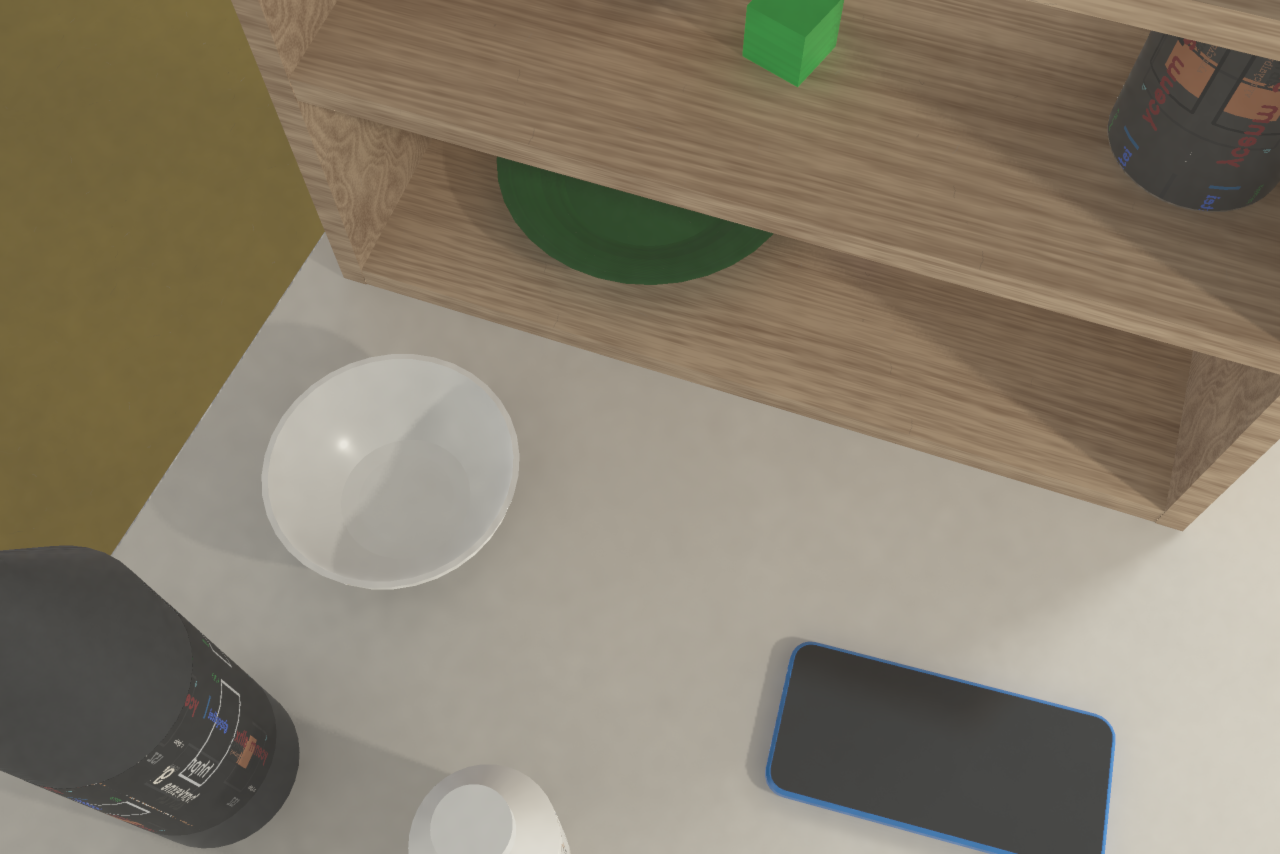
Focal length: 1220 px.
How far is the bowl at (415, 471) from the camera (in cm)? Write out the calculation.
Real size: about 12.4 cm
Opposite edges: (262, 471), (518, 471)
Apparent size = 518 - 262 = 256 px
Distance = focal length * real size / apparent size = 1220 * 12.4 / 256 = 59.1 cm
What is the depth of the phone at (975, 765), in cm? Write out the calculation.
Real size: about 15.4 cm
Opposite edges: (777, 715), (1109, 800)
Apparent size = sqrt((1109 - 777)^2 + (800 - 715)^2) = 343 px
Distance = focal length * real size / apparent size = 1220 * 15.4 / 343 = 54.8 cm
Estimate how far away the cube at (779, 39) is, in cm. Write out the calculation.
Real size: about 4.1 cm
Opposite edges: (744, 36), (835, 44)
Apparent size = sqrt((835 - 744)^2 + (44 - 36)^2) = 91 px
Distance = focal length * real size / apparent size = 1220 * 4.1 / 91 = 55.0 cm
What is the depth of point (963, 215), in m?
0.51
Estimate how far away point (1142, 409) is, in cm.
63.7
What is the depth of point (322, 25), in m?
0.56
